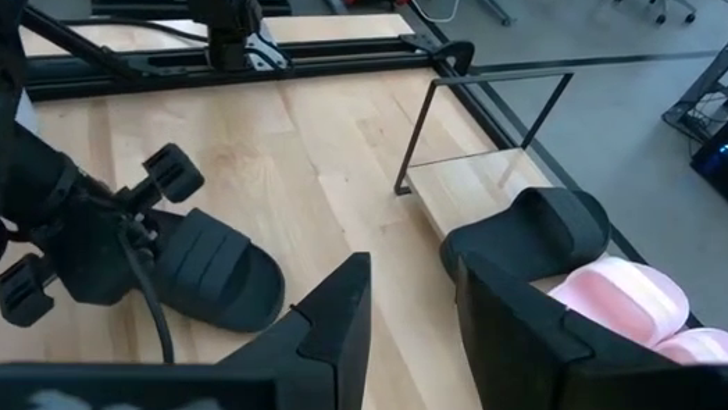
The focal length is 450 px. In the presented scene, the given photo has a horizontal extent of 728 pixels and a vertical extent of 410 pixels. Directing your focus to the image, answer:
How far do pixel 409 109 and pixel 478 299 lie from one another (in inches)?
26.35

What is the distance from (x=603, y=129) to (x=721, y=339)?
2195 millimetres

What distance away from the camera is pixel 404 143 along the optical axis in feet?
2.210

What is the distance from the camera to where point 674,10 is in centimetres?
366.0

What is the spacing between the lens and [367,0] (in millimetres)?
2637

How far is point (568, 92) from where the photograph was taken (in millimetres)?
2536

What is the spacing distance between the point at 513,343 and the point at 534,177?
580mm

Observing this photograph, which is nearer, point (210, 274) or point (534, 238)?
point (210, 274)

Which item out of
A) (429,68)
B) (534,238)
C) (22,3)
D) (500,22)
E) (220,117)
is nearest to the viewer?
(22,3)

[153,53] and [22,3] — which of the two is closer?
[22,3]

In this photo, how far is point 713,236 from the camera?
6.523ft

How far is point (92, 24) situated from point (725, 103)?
2971 millimetres

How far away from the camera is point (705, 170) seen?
225.5cm

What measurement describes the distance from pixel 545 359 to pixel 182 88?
0.691 metres

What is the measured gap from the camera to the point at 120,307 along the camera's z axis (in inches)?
17.33

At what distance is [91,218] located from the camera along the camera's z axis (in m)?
0.322

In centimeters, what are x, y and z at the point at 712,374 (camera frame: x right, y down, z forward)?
(2.8, 1.4, 3.6)

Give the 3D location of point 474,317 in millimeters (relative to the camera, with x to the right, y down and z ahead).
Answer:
(22, 22, 90)

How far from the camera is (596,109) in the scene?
2.475 metres

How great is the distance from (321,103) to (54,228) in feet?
1.451

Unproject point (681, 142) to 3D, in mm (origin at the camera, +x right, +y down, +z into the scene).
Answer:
(1750, -345, 2419)

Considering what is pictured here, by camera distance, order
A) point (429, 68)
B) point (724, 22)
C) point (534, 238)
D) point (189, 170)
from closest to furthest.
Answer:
point (189, 170)
point (534, 238)
point (429, 68)
point (724, 22)

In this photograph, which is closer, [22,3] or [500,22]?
[22,3]
